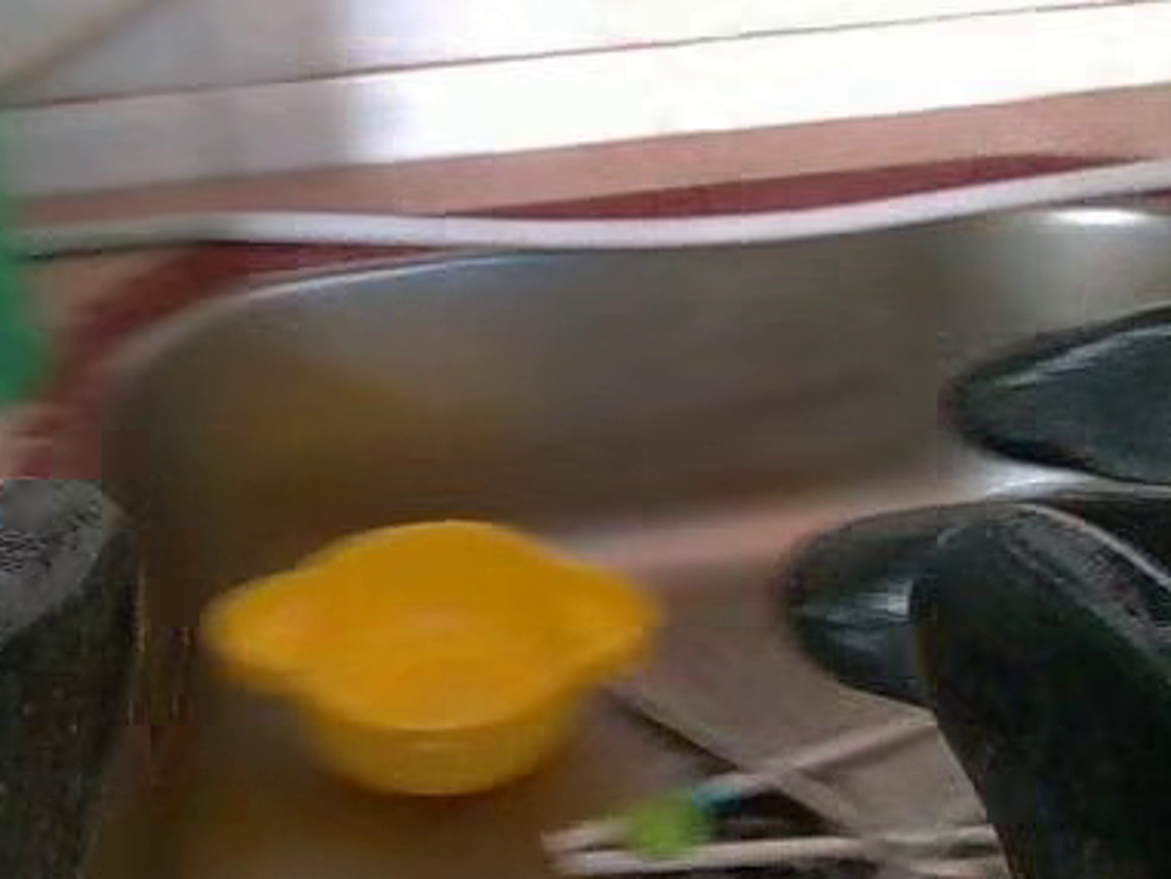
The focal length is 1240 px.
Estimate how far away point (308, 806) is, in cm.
40.2
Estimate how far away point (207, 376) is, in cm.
41.6
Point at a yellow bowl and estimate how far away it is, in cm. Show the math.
Position in the image: (431, 646)
Edges: (311, 754), (524, 533)
Size in pixels = √((524 - 311)² + (754 - 533)²) = 307 px
Physical size ≈ 10.8 cm
Depth = focal length · physical size / size in pixels = 1240 · 10.8 / 307 = 43.6 cm
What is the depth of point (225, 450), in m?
0.425
